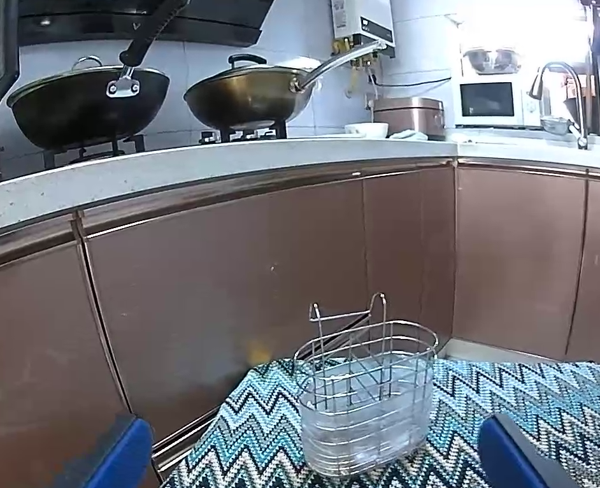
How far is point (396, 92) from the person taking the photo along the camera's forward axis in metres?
1.816

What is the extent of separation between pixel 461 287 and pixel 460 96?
3.059ft

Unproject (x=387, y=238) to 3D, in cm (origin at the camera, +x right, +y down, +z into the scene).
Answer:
(20.3, -1.5, 89.8)

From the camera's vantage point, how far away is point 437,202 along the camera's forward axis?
1129 mm

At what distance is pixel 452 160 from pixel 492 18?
0.924m

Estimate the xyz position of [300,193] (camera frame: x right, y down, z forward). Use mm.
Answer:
(0, -85, 651)

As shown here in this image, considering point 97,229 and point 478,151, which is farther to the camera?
point 478,151

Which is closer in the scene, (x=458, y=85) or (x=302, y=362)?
(x=302, y=362)

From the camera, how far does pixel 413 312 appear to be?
1060 millimetres

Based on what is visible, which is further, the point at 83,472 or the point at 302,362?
the point at 302,362

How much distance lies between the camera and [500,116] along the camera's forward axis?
1.524m

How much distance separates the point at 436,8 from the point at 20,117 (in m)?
1.818

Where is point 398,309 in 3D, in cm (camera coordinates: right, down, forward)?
(25.5, 16.6, 97.9)

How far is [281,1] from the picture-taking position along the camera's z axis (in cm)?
133.6

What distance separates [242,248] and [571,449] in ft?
1.684

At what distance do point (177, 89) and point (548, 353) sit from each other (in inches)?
58.04

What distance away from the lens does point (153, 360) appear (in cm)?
46.2

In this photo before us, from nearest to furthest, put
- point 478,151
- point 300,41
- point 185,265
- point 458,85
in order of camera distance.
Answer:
1. point 185,265
2. point 478,151
3. point 300,41
4. point 458,85

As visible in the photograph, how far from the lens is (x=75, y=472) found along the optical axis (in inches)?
2.87

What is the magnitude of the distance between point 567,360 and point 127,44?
66.46 inches

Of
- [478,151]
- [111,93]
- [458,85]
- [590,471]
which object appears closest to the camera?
[590,471]

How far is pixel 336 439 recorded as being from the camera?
1.096ft

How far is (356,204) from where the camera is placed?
0.786 meters
